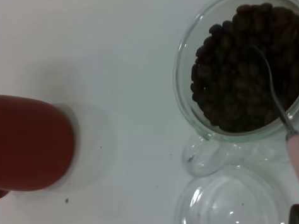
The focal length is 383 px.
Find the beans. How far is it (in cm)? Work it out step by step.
Position in the image: (234, 80)
Edges: (215, 126), (288, 7)
Apparent span = sqrt((288 - 215)^2 + (126 - 7)^2) = 140 px
True span ≈ 7.4 cm
Depth = focal length * true span / apparent span = 383 * 7.4 / 140 = 20.2 cm
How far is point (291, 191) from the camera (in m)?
0.261
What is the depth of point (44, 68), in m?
0.440
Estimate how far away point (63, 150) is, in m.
0.376
